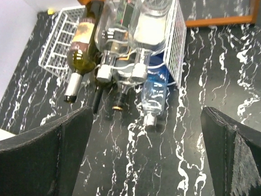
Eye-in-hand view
Prompt: How far past the fingertips, in the pointing direction, is the blue bottle at (154,90)? Give it in mm.
Response: 231 mm

